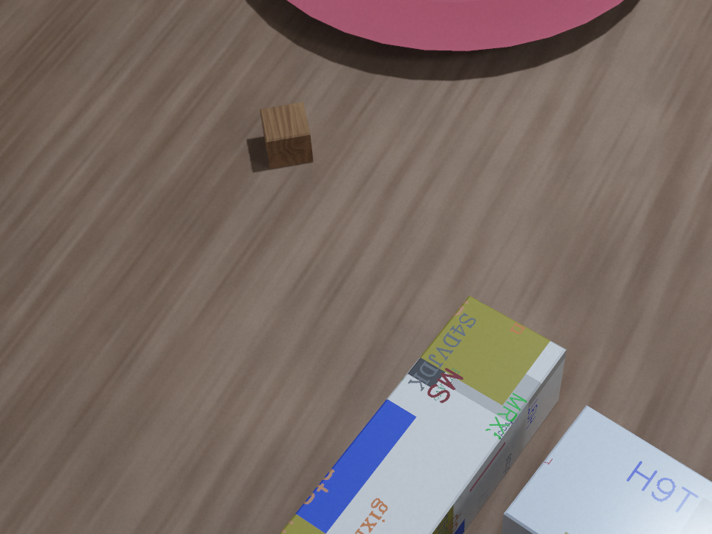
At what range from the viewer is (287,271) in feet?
1.882

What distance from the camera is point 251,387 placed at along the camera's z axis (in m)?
0.541

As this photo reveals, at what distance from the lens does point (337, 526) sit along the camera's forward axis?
461 millimetres

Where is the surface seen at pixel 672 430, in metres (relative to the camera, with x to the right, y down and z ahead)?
(0.125, 0.064, 0.521)

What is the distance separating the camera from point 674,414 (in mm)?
525

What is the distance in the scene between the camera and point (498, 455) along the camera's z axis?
1.597ft

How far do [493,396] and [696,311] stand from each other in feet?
0.379

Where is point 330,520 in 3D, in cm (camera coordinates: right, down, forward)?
(-0.9, 8.9, 46.2)

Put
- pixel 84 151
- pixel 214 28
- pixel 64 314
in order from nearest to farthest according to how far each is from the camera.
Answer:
pixel 64 314, pixel 84 151, pixel 214 28

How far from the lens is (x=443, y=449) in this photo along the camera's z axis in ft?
1.561

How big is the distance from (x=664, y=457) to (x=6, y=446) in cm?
25.8

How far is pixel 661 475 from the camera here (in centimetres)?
45.2

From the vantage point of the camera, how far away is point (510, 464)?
0.512 m

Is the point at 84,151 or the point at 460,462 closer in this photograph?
the point at 460,462

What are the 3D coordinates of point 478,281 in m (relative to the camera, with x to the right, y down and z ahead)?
(0.053, 0.006, 0.566)

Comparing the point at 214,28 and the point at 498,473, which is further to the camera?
the point at 214,28

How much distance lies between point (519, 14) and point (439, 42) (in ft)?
0.153

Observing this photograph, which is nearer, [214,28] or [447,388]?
[447,388]

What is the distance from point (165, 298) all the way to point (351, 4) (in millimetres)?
181

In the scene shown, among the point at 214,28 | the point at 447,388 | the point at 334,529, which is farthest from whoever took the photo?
the point at 214,28

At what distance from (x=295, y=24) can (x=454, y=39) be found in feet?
0.281

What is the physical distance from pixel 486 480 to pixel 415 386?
0.043 m

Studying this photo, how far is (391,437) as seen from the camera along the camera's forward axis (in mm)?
480
